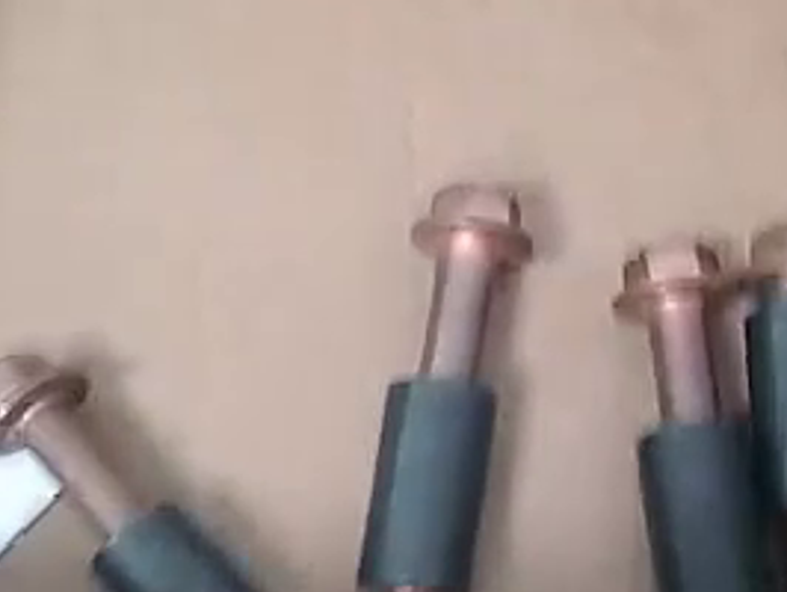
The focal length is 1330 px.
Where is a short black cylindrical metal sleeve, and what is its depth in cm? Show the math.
Location: (439, 421)
Edges: (413, 587), (444, 379)
Size in pixels = √((444 - 413)² + (587 - 379)²) = 210 px
Actual size ≈ 3.3 cm
Depth = focal length × actual size / size in pixels = 1330 × 3.3 / 210 = 20.9 cm
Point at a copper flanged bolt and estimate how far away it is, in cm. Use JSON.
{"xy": [25, 404], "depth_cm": 21.3}
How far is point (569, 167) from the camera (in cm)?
23.8
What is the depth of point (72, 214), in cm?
23.4
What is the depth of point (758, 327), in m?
0.21
